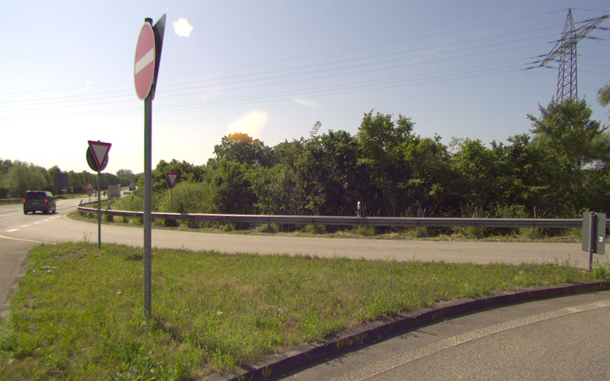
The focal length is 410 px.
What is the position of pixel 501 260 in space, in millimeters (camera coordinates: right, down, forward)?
(4693, 1622, 10238)

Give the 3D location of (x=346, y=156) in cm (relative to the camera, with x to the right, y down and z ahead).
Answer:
(226, -183, 2315)

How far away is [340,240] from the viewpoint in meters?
14.5

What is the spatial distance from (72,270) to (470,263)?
7.85m

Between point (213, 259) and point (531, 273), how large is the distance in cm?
602

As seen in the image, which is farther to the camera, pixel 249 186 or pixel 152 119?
pixel 249 186

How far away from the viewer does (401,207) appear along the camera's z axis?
25.7 meters

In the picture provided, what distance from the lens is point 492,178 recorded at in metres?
22.6

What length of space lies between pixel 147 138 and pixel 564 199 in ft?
94.1

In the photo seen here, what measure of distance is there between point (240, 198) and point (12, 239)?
17.5m

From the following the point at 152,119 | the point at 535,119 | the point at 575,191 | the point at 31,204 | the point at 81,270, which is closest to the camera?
the point at 152,119

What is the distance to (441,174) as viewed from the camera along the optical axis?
871 inches

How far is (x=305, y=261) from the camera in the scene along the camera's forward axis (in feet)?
28.6

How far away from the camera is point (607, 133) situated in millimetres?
28117

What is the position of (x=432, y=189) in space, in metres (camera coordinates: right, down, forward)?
(7.26, -0.04, 24.12)

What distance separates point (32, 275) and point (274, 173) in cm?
2075

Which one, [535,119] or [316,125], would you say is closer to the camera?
[316,125]

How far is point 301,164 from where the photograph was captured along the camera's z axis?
74.5ft

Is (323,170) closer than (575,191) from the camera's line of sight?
Yes

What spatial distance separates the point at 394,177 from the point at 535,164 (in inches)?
301

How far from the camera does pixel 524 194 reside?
22172 millimetres

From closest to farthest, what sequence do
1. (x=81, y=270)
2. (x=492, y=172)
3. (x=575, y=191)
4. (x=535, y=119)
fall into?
(x=81, y=270)
(x=492, y=172)
(x=575, y=191)
(x=535, y=119)

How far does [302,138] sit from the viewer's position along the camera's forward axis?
81.0ft
